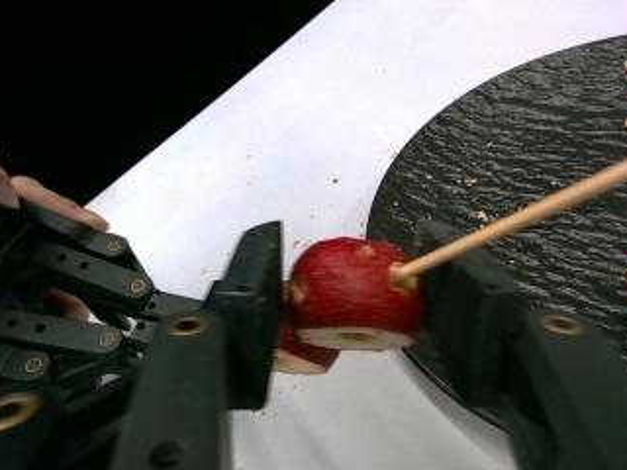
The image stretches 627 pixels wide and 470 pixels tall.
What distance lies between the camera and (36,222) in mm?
165

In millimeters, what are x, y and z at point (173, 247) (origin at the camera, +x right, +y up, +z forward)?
(-111, -10, 339)

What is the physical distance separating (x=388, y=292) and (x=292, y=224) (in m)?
0.200

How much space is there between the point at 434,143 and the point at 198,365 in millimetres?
208

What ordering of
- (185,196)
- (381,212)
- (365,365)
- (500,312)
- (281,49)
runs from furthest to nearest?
(281,49)
(185,196)
(381,212)
(365,365)
(500,312)

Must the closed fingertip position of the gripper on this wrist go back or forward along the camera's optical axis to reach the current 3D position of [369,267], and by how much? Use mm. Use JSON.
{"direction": "back", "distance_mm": 22}

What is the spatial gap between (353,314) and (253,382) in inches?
0.96

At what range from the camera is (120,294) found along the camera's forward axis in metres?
0.151

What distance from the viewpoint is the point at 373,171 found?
0.919 ft

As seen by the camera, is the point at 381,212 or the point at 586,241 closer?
the point at 586,241

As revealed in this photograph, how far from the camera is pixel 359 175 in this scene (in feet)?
0.932

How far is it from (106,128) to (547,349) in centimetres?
64.5

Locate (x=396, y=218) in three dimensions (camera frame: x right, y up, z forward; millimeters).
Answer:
(42, 8, 217)

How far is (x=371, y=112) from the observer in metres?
0.323

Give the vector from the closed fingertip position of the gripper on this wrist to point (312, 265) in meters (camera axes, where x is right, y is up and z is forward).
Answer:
(-0.010, 0.000, -0.020)

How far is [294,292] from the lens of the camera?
92 mm

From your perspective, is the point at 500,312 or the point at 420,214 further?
the point at 420,214

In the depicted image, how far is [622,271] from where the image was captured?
15.9 centimetres

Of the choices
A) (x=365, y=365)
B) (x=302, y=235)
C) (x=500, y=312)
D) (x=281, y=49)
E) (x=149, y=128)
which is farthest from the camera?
(x=149, y=128)

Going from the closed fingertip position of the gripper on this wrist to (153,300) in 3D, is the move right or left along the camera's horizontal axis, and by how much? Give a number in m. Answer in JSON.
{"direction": "left", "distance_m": 0.069}

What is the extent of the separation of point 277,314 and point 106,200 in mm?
432

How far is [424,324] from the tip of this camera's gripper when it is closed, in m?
0.027

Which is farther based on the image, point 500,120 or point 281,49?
point 281,49

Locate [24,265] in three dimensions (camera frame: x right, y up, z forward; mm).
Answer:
(-109, -11, 161)

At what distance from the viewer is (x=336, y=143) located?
31.9 centimetres

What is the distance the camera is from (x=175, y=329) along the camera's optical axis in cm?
6.9
